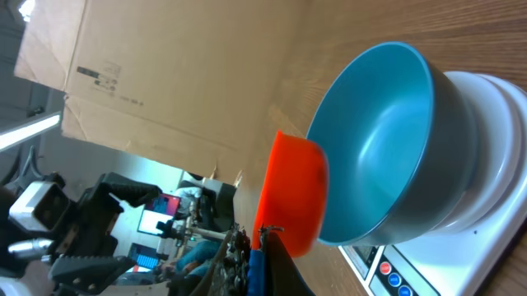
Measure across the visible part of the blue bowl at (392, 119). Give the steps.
True size ~ 15.0 cm
Edge pixels: (381, 45), (404, 240)
Apparent size = sqrt((404 - 381)**2 + (240 - 45)**2) = 196 px
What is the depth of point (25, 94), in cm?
319.2
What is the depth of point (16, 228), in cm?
32.5
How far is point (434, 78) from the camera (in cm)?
15.4
